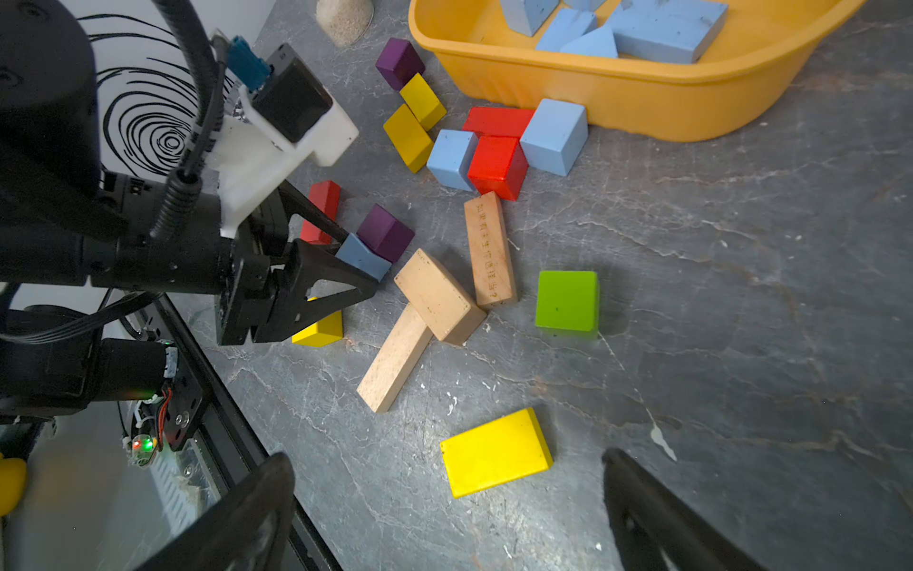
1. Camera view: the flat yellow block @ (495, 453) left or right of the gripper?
right
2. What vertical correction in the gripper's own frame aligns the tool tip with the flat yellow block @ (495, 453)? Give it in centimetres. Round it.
down: 7cm
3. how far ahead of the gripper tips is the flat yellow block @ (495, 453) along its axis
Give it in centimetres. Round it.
6cm
